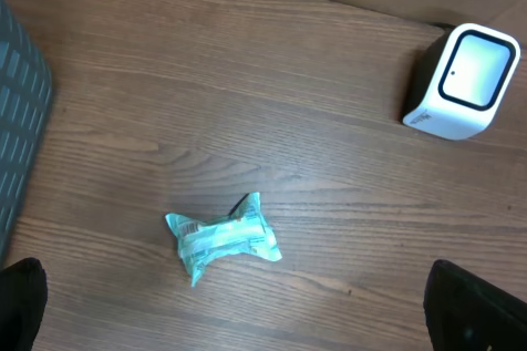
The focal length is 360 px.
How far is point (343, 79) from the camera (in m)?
0.49
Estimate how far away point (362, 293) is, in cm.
45.0
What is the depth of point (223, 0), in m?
0.50
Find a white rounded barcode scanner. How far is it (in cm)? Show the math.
Pixel: (464, 69)
Edges: (436, 134), (483, 26)
Apparent size = √((483 − 436)² + (134 − 26)²) = 118 px
Real size ≈ 13.6 cm
Distance from the camera = focal length × real size / apparent size = 360 × 13.6 / 118 = 41.5 cm
